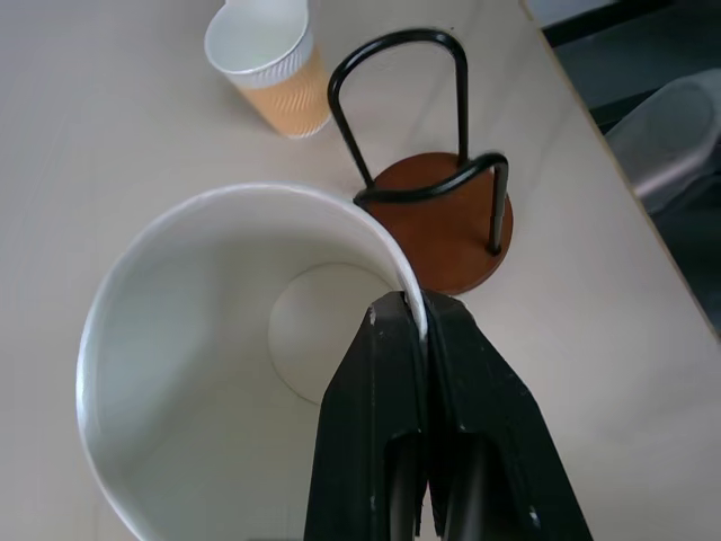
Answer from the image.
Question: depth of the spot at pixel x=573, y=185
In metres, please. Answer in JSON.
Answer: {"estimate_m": 0.286}

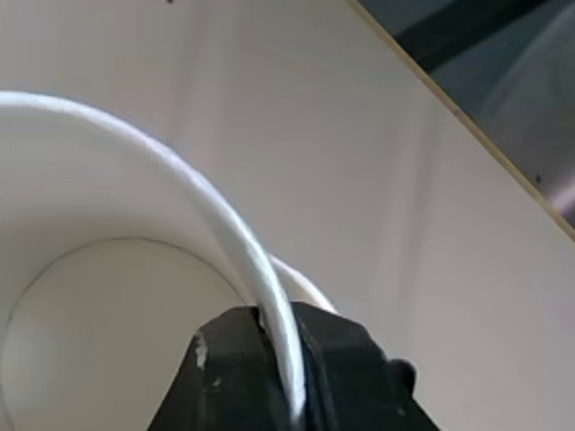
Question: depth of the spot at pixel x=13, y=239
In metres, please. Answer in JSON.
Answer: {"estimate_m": 0.131}

